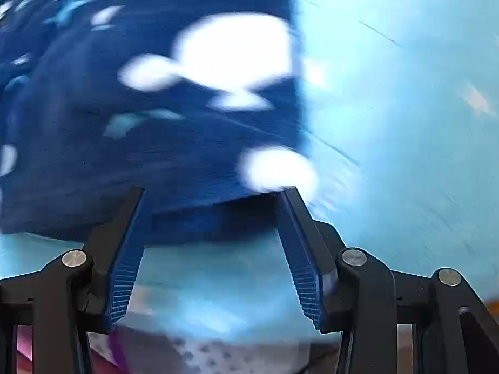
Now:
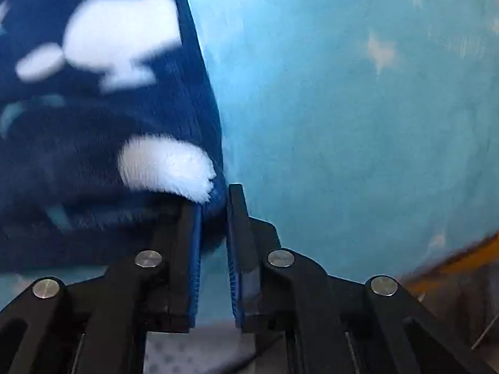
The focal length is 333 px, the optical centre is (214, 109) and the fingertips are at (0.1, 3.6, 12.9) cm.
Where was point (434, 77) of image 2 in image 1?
out of view
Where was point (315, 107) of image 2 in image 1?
[417, 146]
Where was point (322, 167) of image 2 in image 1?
[420, 204]
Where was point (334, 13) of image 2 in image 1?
[435, 55]
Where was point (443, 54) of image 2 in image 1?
out of view
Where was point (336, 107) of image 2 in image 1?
[435, 146]
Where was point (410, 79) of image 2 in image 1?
[498, 125]
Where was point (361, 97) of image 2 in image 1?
[456, 140]
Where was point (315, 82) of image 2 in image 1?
[418, 122]
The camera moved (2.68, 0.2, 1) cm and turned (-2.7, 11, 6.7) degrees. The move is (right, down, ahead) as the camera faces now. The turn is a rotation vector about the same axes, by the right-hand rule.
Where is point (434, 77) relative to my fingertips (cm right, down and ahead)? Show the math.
Same point in image 1: out of view, so can't triangulate
Estimated depth ≈ 15.9 cm
Right of the camera ≈ 12.5 cm
Down from the camera ≈ -1.8 cm
From the fingertips = (right, down, depth) - fingertips = (12.5, -1.8, 15.9) - (0.1, 3.6, 12.9) = (12.4, -5.4, 3.0) cm
Between the fingers? no
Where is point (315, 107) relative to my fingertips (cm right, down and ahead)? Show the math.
Same point in image 1: (417, 146)
Lens distortion: too large to triangulate
Estimated depth ≈ 15.3 cm
Right of the camera ≈ 4.8 cm
Down from the camera ≈ -0.1 cm
From the fingertips = (right, down, depth) - fingertips = (4.8, -0.1, 15.3) - (0.1, 3.6, 12.9) = (4.7, -3.7, 2.4) cm
Between the fingers? no
